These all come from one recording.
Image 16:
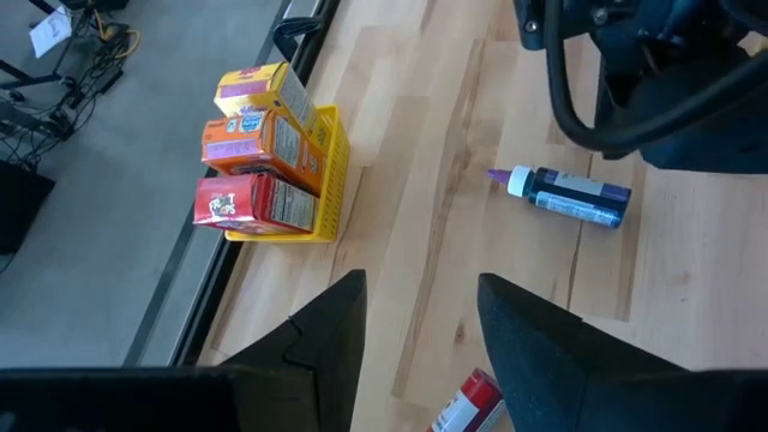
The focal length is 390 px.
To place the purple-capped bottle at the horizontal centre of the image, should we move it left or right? left
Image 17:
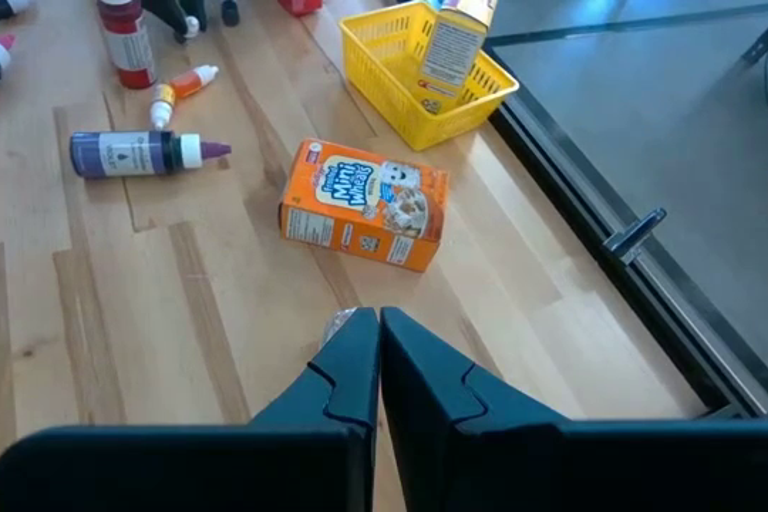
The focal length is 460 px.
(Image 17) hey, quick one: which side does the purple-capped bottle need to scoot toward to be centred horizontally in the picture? right
